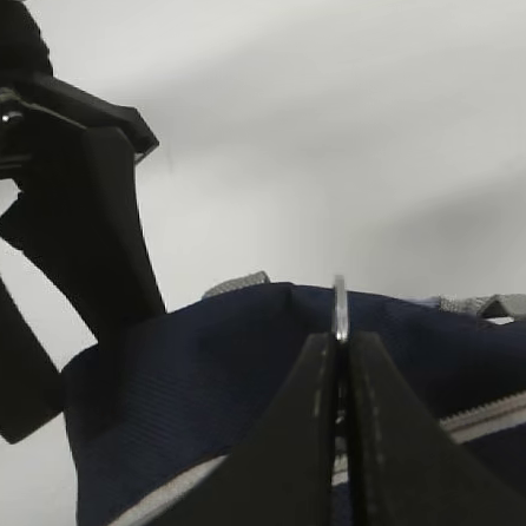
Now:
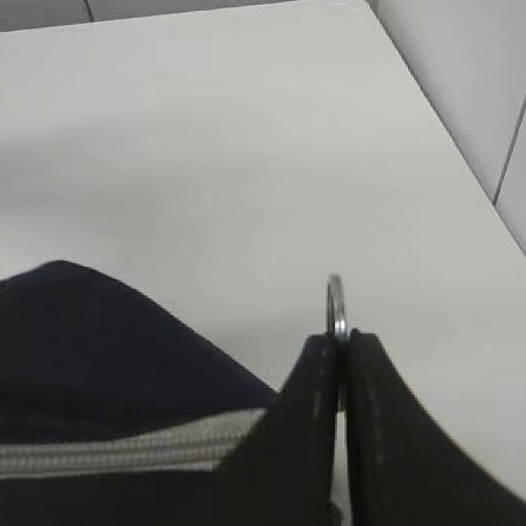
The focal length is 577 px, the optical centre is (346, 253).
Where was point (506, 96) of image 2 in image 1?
out of view
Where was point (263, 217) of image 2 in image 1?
[470, 113]
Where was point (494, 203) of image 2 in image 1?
out of view
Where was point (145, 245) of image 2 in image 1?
[356, 163]
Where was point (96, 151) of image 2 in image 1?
[277, 69]
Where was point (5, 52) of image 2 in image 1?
out of view
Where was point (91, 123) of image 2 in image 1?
[263, 38]
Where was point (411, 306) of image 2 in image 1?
out of view
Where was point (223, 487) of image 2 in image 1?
on the gripper
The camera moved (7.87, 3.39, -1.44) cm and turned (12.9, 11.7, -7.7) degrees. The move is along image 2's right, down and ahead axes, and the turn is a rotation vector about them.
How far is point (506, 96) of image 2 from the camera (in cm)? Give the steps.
In image 1: out of view, so can't triangulate
Estimated depth ≈ 46.0 cm
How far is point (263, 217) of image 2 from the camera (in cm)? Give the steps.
In image 1: (470, 113)
Lens distortion: small
With the camera's turn undone = (470, 113) rotated by (-12.9, -11.7, 7.7) degrees = (357, 256)
Shift in x = 357 − 263 = 94 px
Pixels from centre = 357 − 346 = 11 px
Depth = (focal length × move right − pixels from centre × move ahead) ÷ shift = (577 × 7.87 − 11 × (-1.44)) ÷ 94 = (4540.99 − (-15.84)) ÷ 94 = 4556.83 ÷ 94 = 48.5 cm
